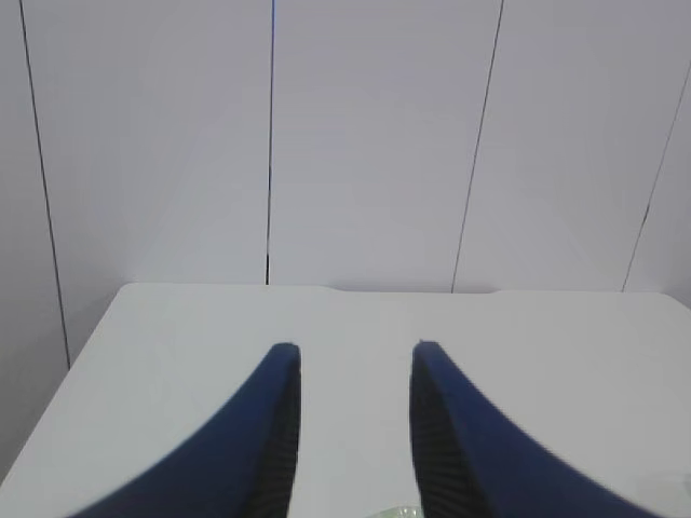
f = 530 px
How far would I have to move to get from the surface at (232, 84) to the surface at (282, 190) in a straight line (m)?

0.210m

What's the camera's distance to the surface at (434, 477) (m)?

0.095m

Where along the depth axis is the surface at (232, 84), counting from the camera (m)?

0.922m

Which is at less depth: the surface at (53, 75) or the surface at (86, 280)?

the surface at (53, 75)

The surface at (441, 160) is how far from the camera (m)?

1.032m

